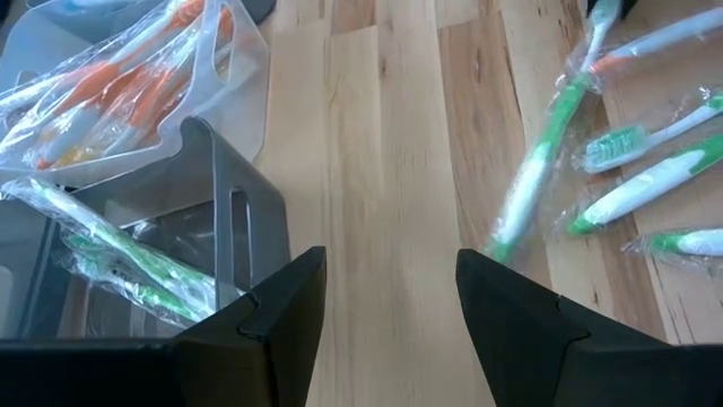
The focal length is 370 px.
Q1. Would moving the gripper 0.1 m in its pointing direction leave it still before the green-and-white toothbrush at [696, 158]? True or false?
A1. False

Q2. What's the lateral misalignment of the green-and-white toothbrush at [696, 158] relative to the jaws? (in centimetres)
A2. Right by 15.0 cm

